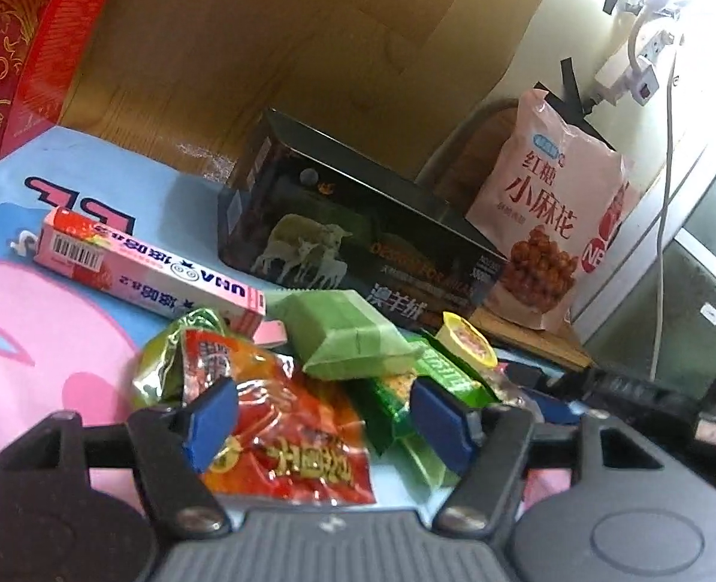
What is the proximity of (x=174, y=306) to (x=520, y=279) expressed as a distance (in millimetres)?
369

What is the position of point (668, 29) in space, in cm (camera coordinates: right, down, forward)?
(37.8, -30.6, 36.4)

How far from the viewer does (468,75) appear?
15.01 inches

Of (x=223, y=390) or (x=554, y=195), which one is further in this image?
(x=554, y=195)

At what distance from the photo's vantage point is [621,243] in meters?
0.632

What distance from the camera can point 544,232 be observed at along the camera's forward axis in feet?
1.430

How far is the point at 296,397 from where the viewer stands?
0.180 metres

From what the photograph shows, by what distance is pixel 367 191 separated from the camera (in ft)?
0.851

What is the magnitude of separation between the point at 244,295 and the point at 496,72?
0.335 m

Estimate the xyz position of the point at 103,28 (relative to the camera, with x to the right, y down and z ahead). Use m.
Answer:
(-0.206, -0.216, 0.275)

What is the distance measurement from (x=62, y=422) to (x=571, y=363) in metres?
0.516

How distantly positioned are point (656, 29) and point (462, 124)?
28.9 centimetres

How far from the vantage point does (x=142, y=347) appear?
0.172m

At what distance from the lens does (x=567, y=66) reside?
42.9 cm

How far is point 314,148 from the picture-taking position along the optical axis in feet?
1.115

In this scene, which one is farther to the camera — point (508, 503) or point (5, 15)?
point (5, 15)

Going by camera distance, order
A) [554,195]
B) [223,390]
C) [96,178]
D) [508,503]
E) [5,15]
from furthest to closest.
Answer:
[554,195] → [96,178] → [5,15] → [223,390] → [508,503]

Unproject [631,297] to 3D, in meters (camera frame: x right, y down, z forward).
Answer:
(0.436, 0.013, 0.612)

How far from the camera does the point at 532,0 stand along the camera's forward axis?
345 mm

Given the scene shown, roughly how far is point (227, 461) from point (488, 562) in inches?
4.37

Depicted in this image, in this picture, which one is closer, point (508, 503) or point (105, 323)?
point (508, 503)

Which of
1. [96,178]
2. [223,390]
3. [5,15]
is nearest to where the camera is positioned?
[223,390]
